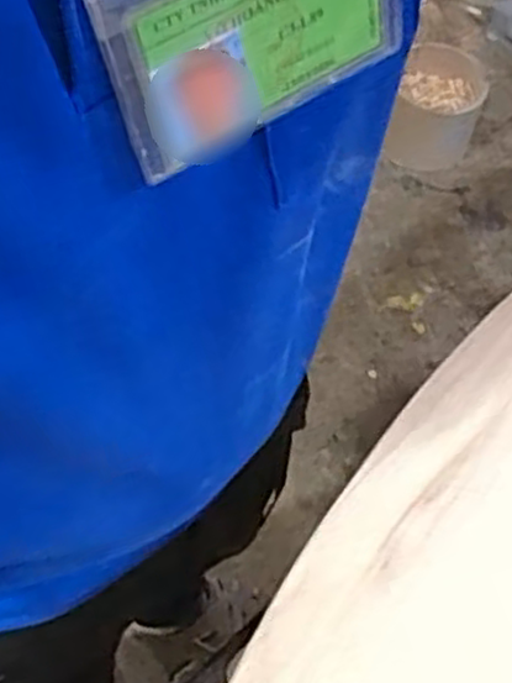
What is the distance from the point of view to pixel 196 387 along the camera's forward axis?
1.250 ft

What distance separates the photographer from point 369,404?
5.211 ft

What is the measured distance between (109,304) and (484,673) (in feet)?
0.844

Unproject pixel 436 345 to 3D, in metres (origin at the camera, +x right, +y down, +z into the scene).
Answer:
(0.347, 0.006, 1.667)

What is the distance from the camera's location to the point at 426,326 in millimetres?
1689

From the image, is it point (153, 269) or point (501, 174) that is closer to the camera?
point (153, 269)

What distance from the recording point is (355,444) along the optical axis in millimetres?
1512

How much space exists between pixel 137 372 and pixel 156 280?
49mm

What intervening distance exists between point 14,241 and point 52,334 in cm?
5.3

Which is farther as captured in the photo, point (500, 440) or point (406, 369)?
point (406, 369)

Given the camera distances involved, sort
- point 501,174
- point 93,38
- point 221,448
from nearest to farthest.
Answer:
1. point 93,38
2. point 221,448
3. point 501,174

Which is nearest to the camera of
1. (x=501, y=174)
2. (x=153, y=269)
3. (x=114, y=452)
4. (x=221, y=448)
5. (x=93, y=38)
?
(x=93, y=38)

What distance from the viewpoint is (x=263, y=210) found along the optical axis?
321 mm

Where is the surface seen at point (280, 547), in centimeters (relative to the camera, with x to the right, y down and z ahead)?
(4.0, 32.9, 141.5)

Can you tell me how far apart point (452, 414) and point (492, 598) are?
0.095m

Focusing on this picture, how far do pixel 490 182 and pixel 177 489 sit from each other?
5.459 feet

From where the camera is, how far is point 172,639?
4.350ft

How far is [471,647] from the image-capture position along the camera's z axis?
0.426 meters

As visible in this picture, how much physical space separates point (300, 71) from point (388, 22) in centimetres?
3.6

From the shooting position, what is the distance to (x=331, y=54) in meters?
0.274

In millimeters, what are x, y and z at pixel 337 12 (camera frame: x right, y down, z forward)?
(26, -103, 263)

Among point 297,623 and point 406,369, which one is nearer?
point 297,623

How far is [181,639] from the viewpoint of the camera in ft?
4.362
